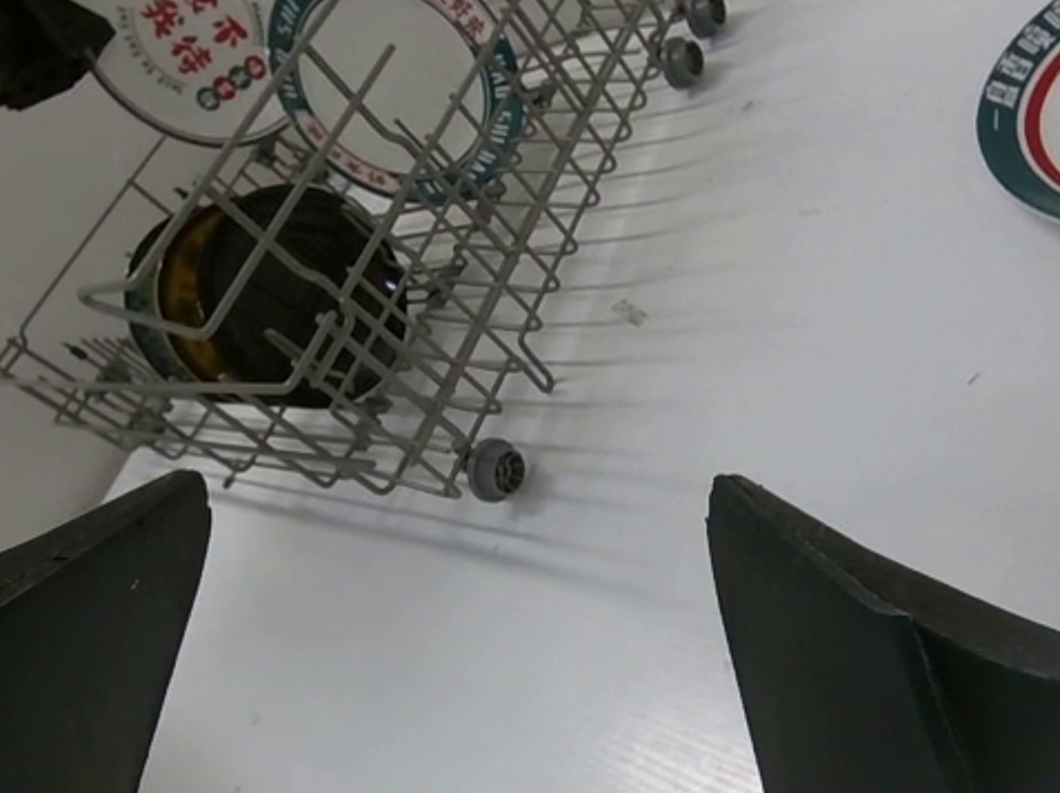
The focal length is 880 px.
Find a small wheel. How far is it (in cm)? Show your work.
Location: (496, 472)
Opposite edges: (496, 438), (496, 500)
Span in the image = 500 - 438 = 62 px
Actual span ≈ 3.4 cm
Distance from the camera = focal length × actual span / span in the image = 880 × 3.4 / 62 = 48.3 cm
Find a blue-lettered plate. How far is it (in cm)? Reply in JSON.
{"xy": [416, 7], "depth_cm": 65.3}
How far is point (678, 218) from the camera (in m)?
0.546
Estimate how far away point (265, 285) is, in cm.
54.8
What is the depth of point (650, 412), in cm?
47.2
